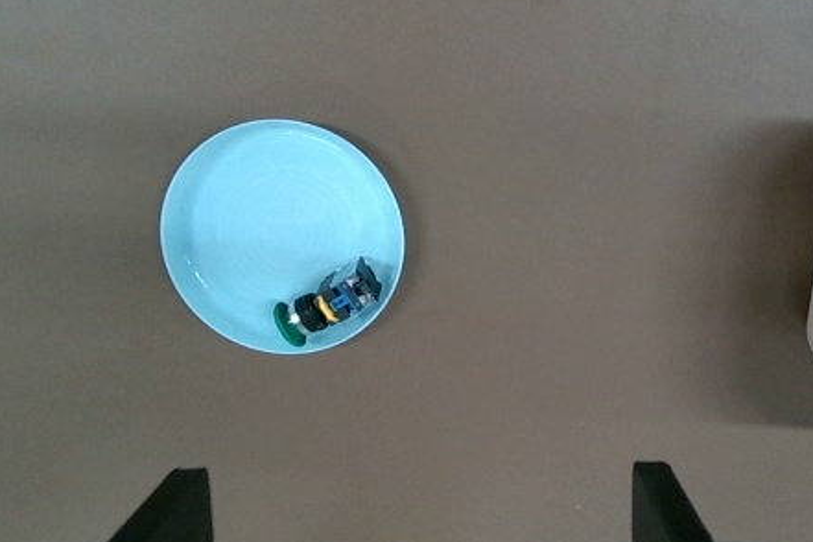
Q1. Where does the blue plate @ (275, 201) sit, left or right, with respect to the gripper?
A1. From what I can see, left.

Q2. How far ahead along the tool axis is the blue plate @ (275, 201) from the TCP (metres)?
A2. Around 0.390 metres to go.

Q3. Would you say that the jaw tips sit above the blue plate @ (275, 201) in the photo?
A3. No.

